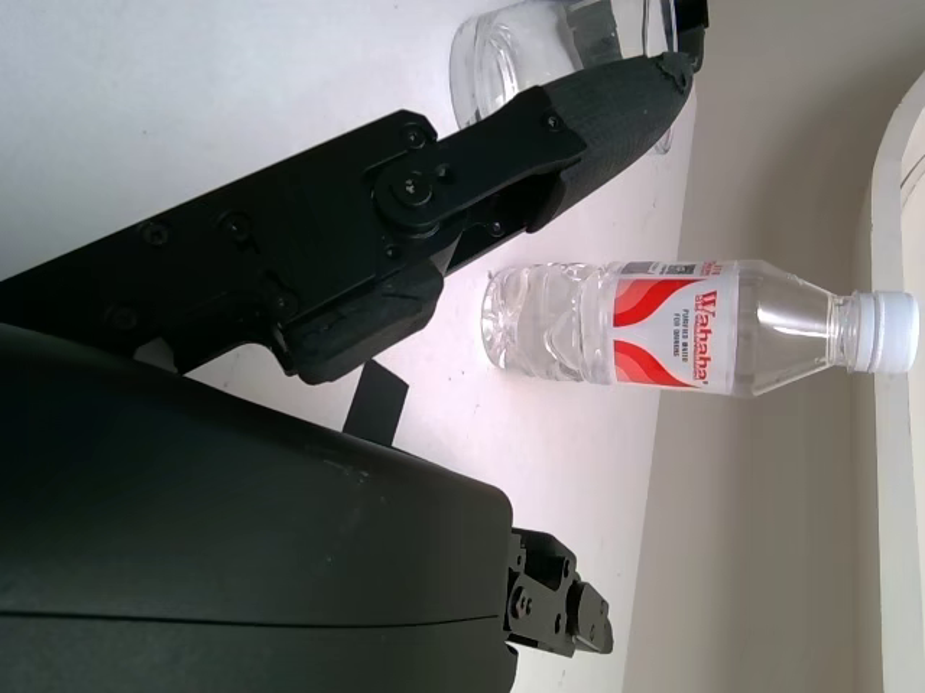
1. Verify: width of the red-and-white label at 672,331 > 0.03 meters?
Yes
